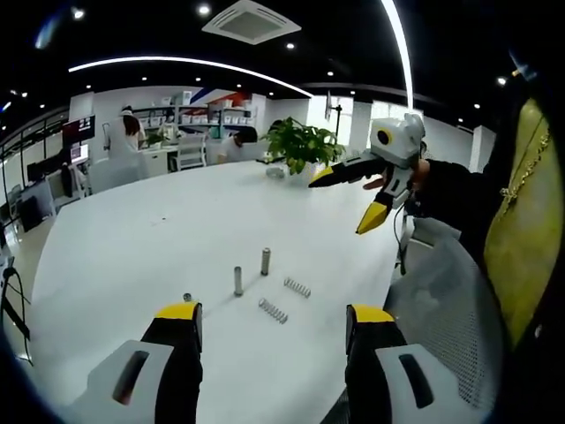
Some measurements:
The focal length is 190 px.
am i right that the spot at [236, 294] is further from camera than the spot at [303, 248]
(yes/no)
No.

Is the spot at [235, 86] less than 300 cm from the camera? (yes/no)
No.

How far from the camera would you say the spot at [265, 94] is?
About 574.1 cm.

